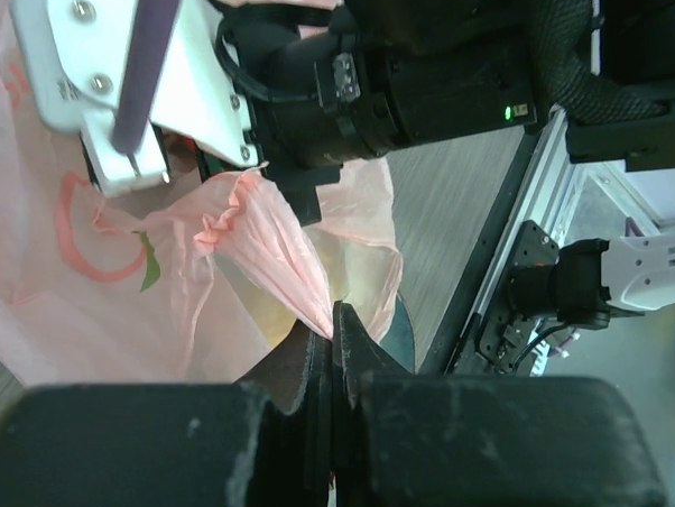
> How far is it from the point at (342, 343) over to the plastic bag at pixel (277, 247)?
[1] 4.7 cm
[2] 9.4 cm
[1]
> Give me the depth of the plastic bag at pixel (277, 247).
[1] 13.8 cm
[2] 9.1 cm
[3] 21.0 cm
[1]
> The point at (449, 268) — depth?
[1] 25.8 cm
[2] 18.3 cm
[3] 51.4 cm
[4] 36.4 cm
[3]
> The point at (512, 259) is how far from the camera?
[1] 98.1 cm
[2] 31.1 cm
[3] 55.2 cm
[3]
> Checking: how far is the point at (65, 251) from my camera right now?
[1] 16.2 cm
[2] 31.3 cm
[2]
> Estimate the camera's range to the point at (242, 98).
[1] 17.7 cm
[2] 37.2 cm
[1]
> nearer the camera? the point at (342, 343) or the point at (119, 313)
[1] the point at (119, 313)
[2] the point at (342, 343)
[2]
> depth from camera for the point at (348, 3)
[1] 6.8 cm
[2] 3.7 cm
[3] 12.4 cm
[3]
